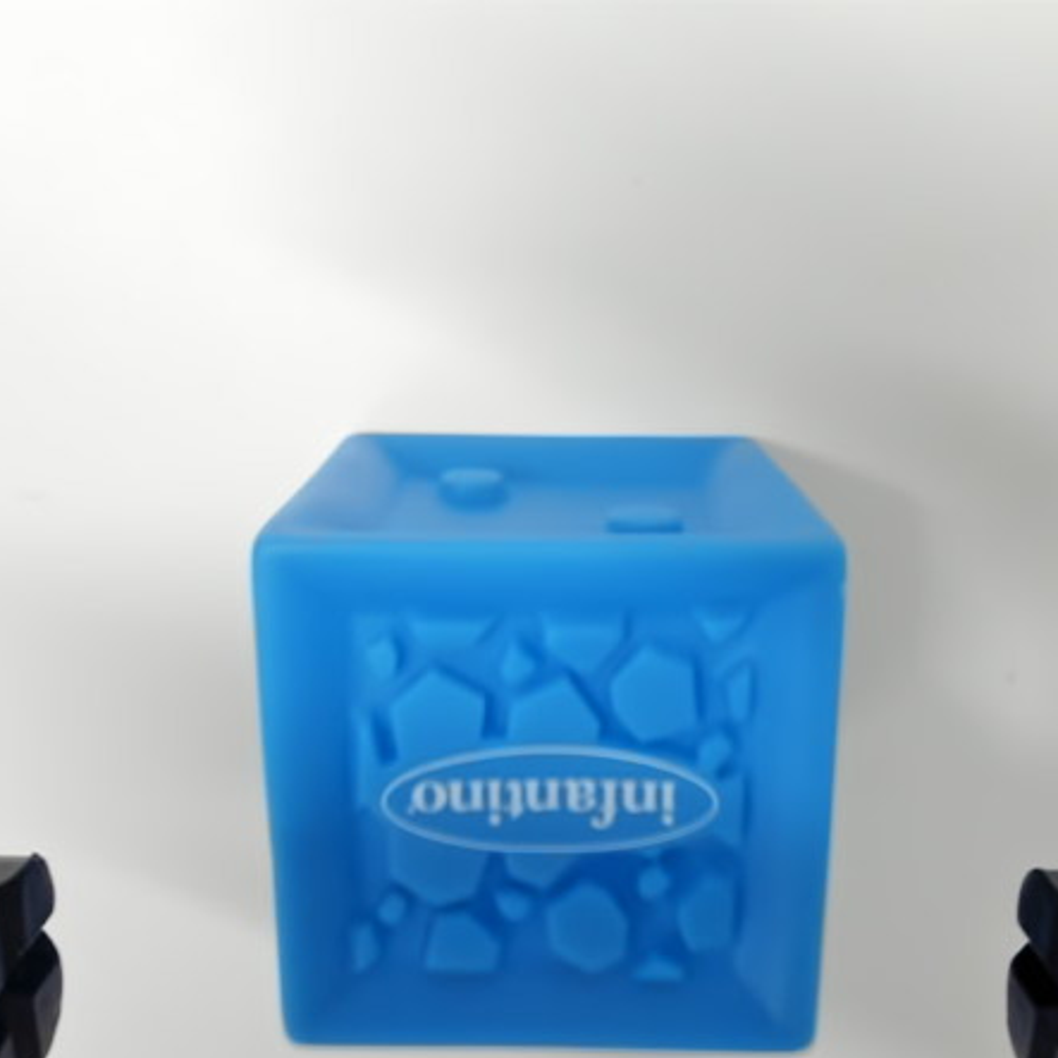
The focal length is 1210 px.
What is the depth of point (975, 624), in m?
0.166
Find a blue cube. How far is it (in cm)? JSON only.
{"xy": [550, 655], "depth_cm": 11.3}
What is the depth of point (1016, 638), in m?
0.166
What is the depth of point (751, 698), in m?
0.114
